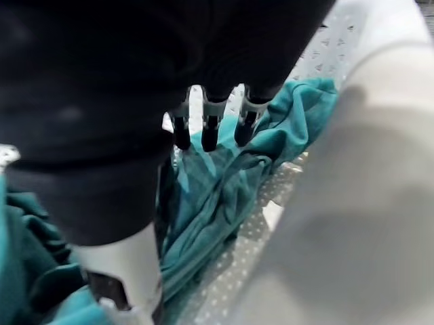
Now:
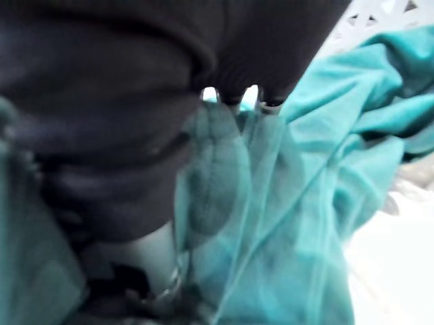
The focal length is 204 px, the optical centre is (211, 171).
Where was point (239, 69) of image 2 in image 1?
on the gripper
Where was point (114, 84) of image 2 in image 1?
on the gripper
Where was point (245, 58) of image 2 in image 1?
on the gripper
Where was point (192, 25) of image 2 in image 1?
on the gripper
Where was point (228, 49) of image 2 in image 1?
on the gripper
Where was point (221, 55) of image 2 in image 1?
on the gripper
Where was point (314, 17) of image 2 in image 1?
on the gripper
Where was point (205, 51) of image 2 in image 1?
on the gripper
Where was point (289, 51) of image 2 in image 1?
on the gripper
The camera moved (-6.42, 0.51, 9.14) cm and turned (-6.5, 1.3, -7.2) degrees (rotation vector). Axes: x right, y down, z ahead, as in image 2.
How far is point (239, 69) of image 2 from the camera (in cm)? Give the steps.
Match in image 1: it moves with the camera, so can't triangulate
Depth: about 7.2 cm
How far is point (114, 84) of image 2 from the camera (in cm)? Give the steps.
Match in image 1: it moves with the camera, so can't triangulate
Depth: about 4.6 cm
